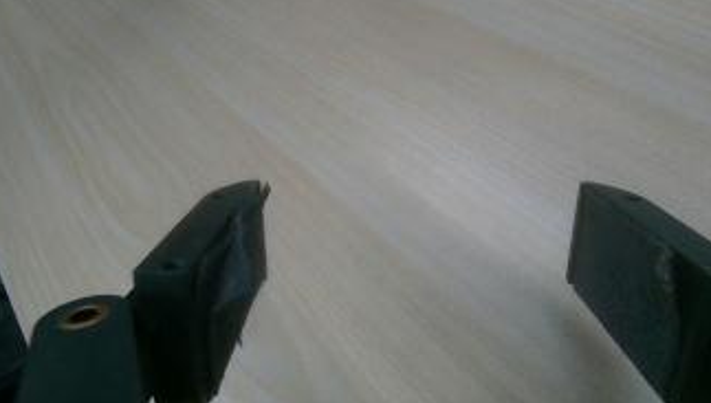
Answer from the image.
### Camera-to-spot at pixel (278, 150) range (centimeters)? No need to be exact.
18 centimeters

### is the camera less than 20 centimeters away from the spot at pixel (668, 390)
yep

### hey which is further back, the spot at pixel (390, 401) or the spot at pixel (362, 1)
the spot at pixel (362, 1)

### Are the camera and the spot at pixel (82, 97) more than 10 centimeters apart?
yep

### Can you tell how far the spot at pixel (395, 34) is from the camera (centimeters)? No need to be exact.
18 centimeters

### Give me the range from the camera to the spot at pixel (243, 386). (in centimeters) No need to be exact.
14 centimeters

